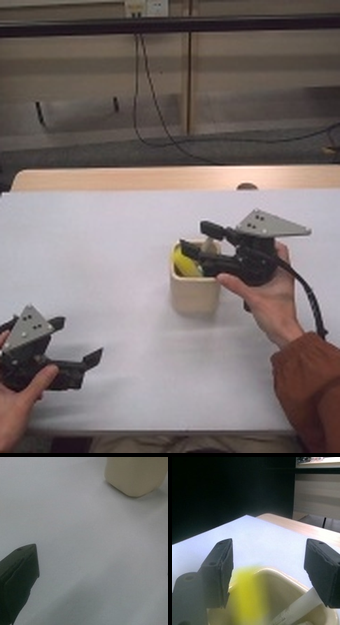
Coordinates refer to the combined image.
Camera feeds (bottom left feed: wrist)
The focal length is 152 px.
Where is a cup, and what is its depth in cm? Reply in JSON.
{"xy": [138, 474], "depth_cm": 20.5}
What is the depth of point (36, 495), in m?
0.23
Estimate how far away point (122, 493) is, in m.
0.25
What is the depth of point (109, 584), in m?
0.14
